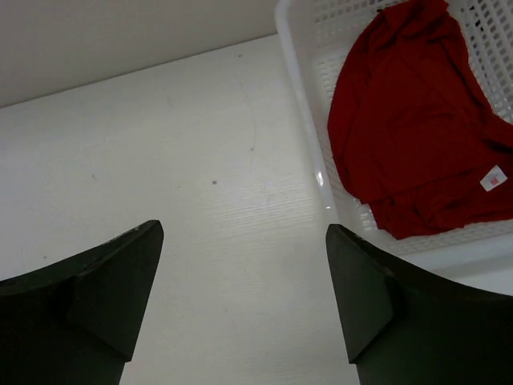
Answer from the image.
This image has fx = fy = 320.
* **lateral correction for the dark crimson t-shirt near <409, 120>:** Right by 0.20 m
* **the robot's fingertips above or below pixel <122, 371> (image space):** Above
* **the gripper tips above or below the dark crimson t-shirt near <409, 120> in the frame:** Below
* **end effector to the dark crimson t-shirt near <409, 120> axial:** 0.24 m
